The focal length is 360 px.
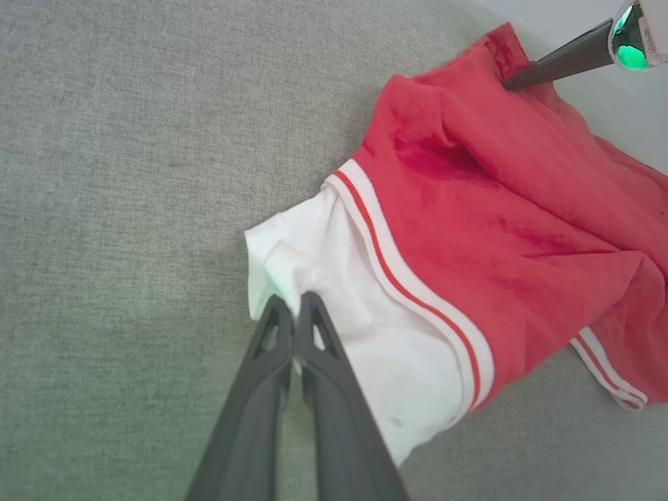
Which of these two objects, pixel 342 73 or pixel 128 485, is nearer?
pixel 128 485

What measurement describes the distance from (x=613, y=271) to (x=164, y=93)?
0.824ft

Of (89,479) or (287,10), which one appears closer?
(89,479)

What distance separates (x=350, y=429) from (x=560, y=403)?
0.669ft

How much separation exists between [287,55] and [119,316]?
0.512 feet

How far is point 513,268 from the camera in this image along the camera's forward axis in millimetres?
180

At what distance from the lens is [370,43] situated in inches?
8.91

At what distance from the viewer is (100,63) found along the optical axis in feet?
0.478

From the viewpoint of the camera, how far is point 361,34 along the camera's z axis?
8.85 inches

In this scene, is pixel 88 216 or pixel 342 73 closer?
pixel 88 216

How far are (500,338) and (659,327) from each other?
206 millimetres

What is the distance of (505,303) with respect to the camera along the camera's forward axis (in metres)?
0.164

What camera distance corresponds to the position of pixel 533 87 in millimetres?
284

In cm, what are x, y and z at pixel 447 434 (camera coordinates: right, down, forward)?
(5.3, 8.6, 17.5)

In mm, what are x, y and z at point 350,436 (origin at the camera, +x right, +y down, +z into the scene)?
(3, 32, 62)

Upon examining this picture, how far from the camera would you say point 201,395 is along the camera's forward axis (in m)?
0.130

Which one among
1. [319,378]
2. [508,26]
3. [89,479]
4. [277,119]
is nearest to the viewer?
[319,378]

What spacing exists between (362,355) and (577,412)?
0.565 feet

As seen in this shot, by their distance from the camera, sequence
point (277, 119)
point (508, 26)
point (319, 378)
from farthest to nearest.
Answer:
1. point (508, 26)
2. point (277, 119)
3. point (319, 378)

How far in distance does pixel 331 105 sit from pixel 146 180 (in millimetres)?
104

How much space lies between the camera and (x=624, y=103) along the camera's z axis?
1.324ft

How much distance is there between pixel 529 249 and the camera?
0.214m

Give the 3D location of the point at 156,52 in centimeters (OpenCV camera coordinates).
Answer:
(-8.4, -9.4, 15.9)
